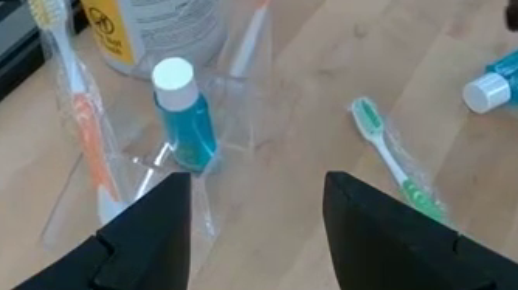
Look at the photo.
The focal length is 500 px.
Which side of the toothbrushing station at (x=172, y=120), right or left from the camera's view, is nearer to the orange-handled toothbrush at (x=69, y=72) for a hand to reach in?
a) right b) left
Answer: b)
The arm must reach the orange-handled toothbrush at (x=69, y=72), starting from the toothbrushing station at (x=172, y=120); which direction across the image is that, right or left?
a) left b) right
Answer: a)
